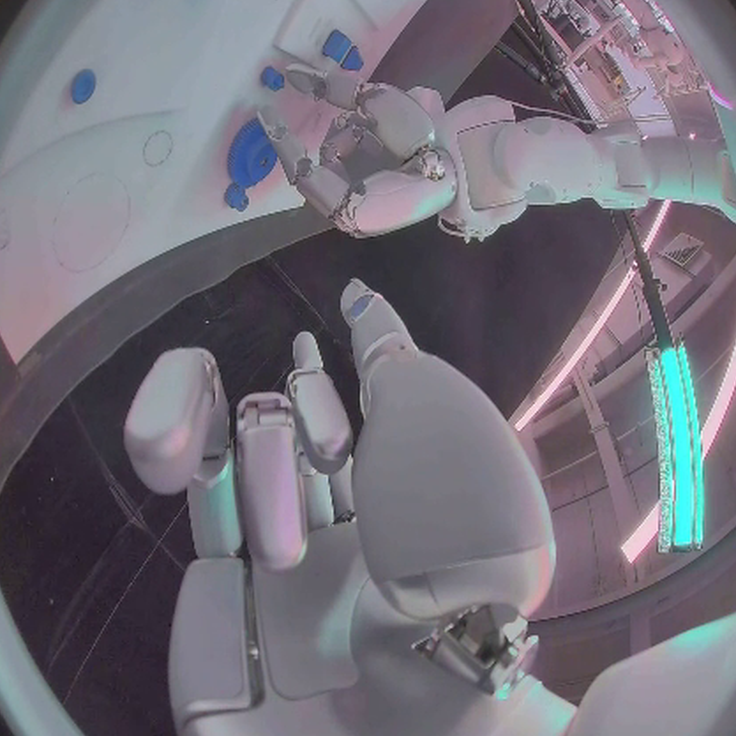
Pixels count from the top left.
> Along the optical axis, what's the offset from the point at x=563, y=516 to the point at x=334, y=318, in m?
-0.843 m
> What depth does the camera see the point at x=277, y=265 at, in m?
0.792 m
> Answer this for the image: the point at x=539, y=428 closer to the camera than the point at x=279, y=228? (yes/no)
no
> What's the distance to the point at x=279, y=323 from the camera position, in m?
0.797 m
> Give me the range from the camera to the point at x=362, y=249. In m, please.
0.772 m
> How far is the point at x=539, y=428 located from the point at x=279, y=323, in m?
2.961 m
